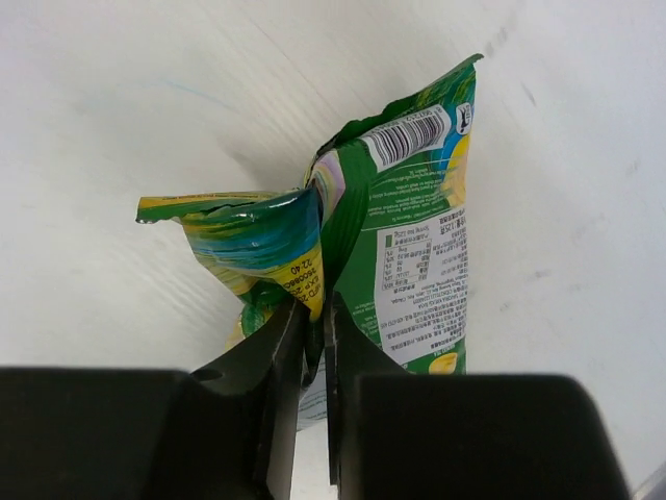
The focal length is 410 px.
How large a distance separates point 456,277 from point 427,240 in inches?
0.93

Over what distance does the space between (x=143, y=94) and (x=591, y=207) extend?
0.242m

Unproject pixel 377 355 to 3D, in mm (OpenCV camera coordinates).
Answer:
(9, 21, 88)

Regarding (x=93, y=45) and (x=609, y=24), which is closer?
(x=93, y=45)

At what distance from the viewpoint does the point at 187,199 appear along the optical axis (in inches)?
4.75

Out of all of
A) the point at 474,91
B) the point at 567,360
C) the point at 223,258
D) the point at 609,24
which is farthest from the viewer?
the point at 567,360

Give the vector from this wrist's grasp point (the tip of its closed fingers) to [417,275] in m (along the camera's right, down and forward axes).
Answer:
(0.038, -0.009, 0.006)

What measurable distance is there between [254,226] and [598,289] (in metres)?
0.219

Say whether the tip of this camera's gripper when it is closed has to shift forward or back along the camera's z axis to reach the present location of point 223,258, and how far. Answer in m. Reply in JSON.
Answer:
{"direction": "back", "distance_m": 0.030}

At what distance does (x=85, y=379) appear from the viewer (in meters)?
0.034

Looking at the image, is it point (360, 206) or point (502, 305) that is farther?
point (502, 305)

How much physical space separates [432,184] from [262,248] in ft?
0.222

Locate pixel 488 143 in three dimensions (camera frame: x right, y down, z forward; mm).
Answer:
(82, -59, 213)

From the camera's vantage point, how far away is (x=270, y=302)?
13.2 cm

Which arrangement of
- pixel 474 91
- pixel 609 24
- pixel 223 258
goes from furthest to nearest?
pixel 609 24 > pixel 474 91 > pixel 223 258

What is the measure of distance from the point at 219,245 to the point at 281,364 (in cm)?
4.3

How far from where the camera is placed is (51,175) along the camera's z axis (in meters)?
0.190

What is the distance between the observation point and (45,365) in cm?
20.6

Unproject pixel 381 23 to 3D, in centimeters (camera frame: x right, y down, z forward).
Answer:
(2.3, -11.3, 19.6)

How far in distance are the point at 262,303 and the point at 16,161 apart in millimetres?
148

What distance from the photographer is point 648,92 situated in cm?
21.9

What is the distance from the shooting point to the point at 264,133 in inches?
7.82

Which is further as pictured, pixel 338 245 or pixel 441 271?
pixel 441 271

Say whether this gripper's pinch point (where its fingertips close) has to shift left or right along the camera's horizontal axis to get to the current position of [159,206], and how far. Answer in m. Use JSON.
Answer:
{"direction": "left", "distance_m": 0.045}

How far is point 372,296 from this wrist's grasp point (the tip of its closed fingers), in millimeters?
21

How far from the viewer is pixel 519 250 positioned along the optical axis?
22.6 cm

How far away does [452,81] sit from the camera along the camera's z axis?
0.143 metres
